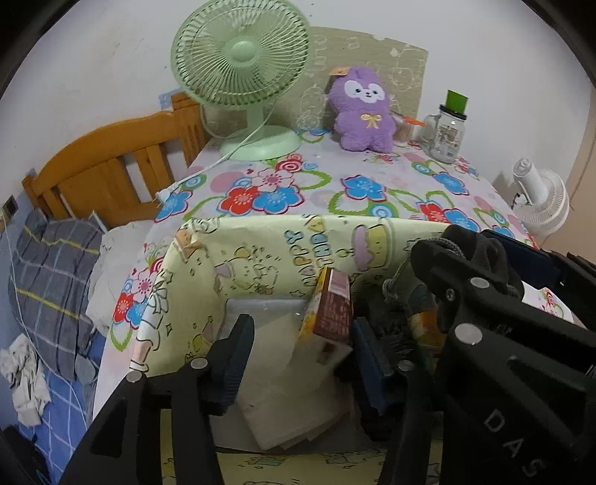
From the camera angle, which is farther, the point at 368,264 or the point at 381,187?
the point at 381,187

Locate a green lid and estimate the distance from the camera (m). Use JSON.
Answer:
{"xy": [457, 101], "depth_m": 0.328}

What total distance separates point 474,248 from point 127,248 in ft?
1.741

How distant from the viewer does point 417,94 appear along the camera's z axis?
1.416 ft

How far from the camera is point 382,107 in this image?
0.384 meters

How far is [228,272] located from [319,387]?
0.107 metres

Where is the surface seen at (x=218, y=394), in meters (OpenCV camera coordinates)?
(-0.028, 0.045, 0.065)

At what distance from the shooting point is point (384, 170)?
15.25 inches

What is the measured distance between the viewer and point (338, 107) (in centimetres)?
40.8

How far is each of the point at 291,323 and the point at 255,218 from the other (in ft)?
0.265

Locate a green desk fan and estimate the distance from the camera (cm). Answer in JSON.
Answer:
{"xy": [242, 74], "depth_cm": 24.4}

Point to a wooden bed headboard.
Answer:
[104,168]

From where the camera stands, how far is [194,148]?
0.487 m

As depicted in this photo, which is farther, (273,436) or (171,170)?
(171,170)

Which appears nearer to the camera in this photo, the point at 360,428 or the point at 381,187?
the point at 360,428

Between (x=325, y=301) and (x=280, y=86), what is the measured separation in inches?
13.52

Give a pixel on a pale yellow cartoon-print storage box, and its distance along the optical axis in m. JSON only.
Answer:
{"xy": [261, 239], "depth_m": 0.147}

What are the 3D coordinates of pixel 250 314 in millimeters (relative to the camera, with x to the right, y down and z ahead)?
(-43, 47, 194)

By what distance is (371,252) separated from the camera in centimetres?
15.5

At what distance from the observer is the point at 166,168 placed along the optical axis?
0.536 meters

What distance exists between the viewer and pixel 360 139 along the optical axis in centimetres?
41.1

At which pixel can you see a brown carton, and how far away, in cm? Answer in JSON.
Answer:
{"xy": [333, 312], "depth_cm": 12.1}

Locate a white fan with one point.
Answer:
(539,200)
